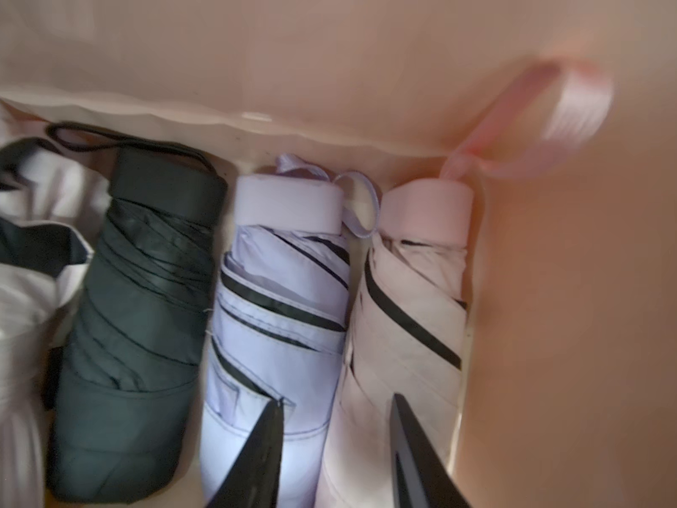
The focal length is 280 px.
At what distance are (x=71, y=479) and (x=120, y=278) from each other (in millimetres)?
89

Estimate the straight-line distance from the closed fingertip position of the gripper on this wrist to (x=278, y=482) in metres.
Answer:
0.023

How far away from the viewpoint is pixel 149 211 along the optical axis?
122 mm

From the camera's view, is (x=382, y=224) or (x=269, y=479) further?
(x=382, y=224)

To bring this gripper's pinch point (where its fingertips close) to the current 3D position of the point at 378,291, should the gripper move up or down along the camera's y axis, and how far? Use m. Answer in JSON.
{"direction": "up", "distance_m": 0.038}

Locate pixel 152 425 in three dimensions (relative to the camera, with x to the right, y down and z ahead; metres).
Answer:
(-0.087, 0.075, 0.127)

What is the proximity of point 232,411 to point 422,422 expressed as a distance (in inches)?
2.76

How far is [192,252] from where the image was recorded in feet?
0.421

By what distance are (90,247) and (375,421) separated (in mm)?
142

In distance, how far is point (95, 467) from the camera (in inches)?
4.77

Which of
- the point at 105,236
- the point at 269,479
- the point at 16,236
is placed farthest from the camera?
the point at 105,236

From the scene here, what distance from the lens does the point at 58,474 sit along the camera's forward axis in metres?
0.120

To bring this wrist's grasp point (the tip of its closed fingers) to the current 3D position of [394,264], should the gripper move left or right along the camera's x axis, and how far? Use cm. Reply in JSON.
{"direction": "right", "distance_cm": 2.3}

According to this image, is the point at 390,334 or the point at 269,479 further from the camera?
the point at 390,334

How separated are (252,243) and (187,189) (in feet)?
0.135

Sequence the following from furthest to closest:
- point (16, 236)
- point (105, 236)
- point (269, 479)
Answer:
1. point (105, 236)
2. point (16, 236)
3. point (269, 479)

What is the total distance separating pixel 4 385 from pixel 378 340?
0.147 metres

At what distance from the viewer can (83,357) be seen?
4.63 inches

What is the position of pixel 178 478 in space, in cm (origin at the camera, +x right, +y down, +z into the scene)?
(-8.5, 11.2, 14.5)

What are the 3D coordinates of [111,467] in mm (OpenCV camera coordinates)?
(-104, 91, 123)

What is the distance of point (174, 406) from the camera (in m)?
0.132

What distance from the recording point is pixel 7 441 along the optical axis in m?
0.104

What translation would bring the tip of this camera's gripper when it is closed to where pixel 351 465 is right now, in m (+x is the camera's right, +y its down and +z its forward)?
(0.006, 0.024, 0.014)

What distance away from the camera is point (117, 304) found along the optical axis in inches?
4.67

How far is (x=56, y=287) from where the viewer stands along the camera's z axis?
11.7cm

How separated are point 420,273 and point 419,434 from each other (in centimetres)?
5.2

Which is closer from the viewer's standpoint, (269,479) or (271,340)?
(269,479)
